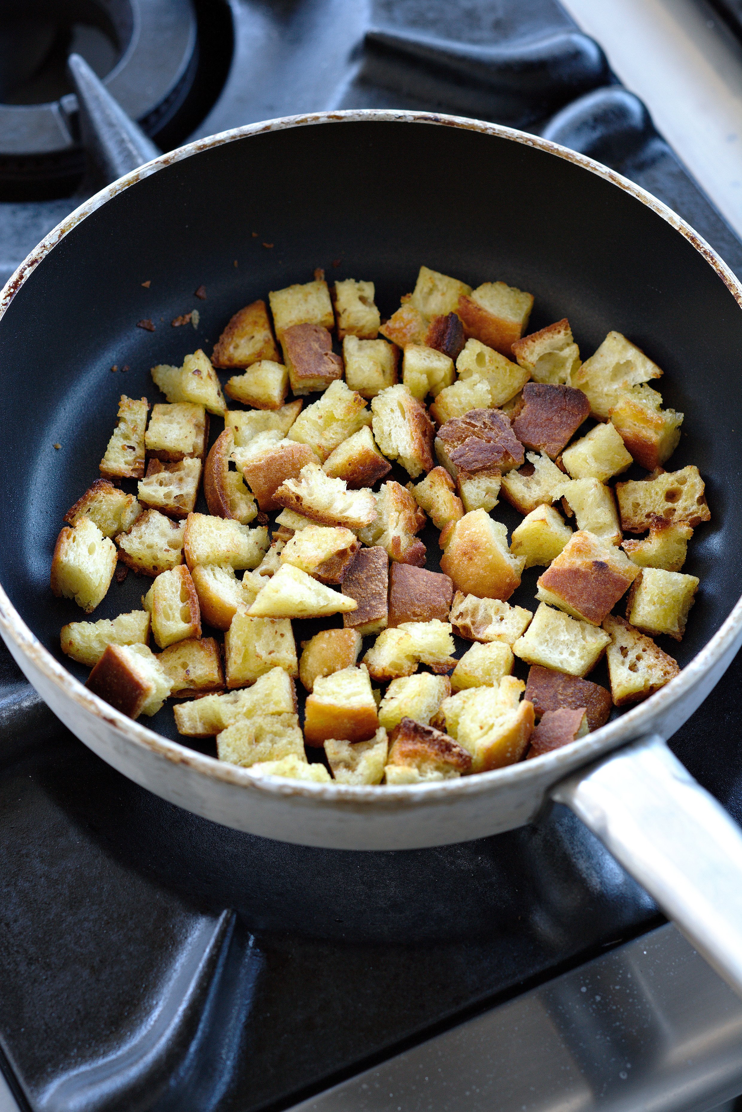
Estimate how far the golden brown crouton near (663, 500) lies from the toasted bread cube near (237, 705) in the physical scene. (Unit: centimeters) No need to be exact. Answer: That's roughly 17 cm.
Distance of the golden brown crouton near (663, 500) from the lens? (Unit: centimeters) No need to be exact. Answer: Its depth is about 47 cm.
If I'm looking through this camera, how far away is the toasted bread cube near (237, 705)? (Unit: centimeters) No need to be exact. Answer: About 43 cm from the camera.
